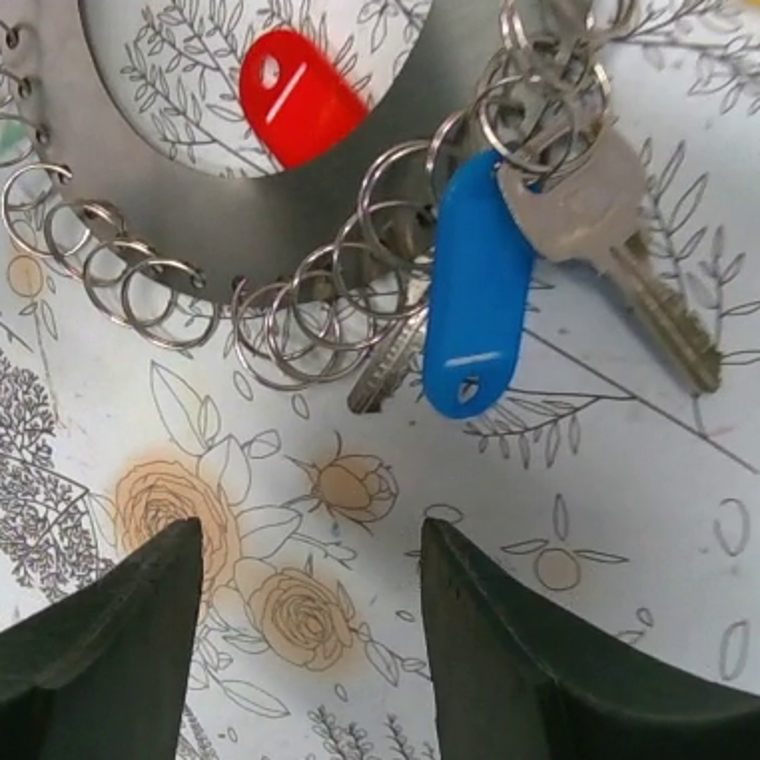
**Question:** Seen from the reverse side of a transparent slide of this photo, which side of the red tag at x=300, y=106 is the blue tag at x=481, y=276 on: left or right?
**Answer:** left

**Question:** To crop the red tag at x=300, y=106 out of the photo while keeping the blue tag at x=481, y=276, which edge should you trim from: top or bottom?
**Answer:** top

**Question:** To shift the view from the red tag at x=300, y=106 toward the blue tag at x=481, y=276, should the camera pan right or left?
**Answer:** right

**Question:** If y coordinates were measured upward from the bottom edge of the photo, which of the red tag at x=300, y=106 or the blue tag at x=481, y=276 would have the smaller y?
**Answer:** the blue tag

